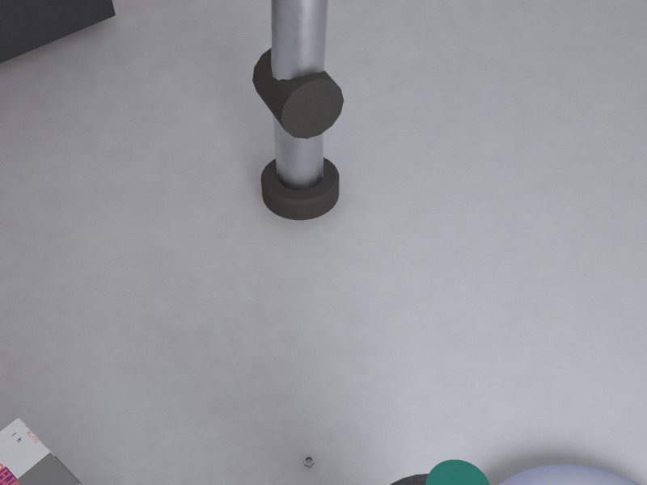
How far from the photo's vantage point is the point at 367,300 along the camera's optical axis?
78.2 centimetres

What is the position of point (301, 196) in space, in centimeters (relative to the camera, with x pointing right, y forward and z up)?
(-2.7, 84.9, 5.7)

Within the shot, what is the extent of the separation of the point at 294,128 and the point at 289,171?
8.4 centimetres

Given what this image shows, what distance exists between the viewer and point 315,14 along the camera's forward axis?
691 mm

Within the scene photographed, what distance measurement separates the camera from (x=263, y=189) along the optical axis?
2.847ft

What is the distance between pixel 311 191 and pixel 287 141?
7.9 cm

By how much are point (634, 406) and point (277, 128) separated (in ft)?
1.58

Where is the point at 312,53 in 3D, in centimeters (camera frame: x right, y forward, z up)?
(-1.1, 72.1, 19.7)

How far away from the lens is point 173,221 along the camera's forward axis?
2.846 feet

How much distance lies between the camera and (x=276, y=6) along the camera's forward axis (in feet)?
2.27

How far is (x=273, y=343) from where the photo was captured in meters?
0.74

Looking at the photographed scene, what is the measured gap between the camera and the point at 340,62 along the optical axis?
111.5 centimetres

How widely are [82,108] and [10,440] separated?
69.0 cm

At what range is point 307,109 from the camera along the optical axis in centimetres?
75.3

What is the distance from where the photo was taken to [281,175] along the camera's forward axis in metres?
0.85

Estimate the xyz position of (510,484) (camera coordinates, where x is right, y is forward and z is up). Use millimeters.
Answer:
(168, 618, -217)

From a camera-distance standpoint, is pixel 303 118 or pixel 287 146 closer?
pixel 303 118

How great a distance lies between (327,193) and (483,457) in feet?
1.19

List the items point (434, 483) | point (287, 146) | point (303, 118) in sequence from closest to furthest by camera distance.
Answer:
1. point (434, 483)
2. point (303, 118)
3. point (287, 146)

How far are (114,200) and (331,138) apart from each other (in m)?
0.31

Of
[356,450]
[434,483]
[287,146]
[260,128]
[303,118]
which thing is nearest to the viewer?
[434,483]

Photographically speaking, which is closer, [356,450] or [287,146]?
[356,450]

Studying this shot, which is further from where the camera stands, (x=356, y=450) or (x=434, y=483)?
(x=356, y=450)
